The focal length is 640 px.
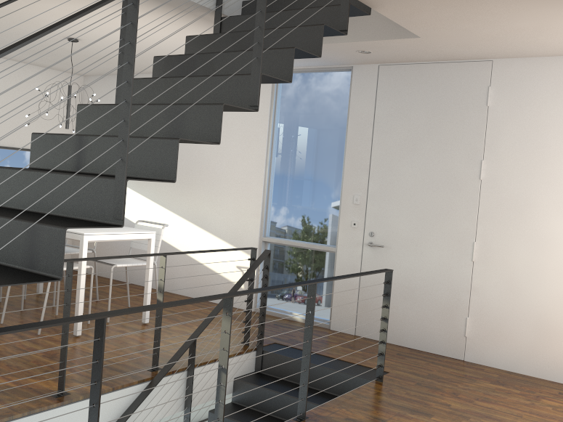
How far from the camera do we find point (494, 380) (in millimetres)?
4333

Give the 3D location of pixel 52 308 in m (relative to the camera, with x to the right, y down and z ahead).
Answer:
(-1.89, 0.80, 5.25)

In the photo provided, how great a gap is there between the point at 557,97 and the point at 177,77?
2.74 m

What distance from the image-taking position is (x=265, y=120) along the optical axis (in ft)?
19.0

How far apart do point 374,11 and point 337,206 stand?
1705mm

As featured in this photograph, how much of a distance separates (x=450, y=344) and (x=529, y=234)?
39.1 inches

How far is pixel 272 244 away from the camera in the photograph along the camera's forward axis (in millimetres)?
5851

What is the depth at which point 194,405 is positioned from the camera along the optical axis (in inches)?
161

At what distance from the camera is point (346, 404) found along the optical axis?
11.8 feet

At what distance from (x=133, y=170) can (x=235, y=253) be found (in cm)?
347

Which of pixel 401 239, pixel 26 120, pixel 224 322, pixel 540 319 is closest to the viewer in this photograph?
pixel 224 322

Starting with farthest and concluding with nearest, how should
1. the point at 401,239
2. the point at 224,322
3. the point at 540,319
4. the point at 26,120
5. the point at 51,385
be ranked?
the point at 26,120, the point at 401,239, the point at 540,319, the point at 51,385, the point at 224,322

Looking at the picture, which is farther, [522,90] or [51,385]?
[522,90]

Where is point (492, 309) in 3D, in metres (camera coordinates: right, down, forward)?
(1.50, 0.70, 4.68)

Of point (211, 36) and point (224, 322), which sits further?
point (211, 36)

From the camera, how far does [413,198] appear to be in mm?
5006

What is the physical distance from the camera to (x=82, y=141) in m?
2.72

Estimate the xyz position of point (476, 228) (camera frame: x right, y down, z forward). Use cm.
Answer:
(142, 13, 475)

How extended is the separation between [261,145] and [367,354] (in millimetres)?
2131

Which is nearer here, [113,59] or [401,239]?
[401,239]

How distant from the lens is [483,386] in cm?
418

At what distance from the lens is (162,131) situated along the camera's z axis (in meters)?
2.79

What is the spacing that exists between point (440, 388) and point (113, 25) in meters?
3.27
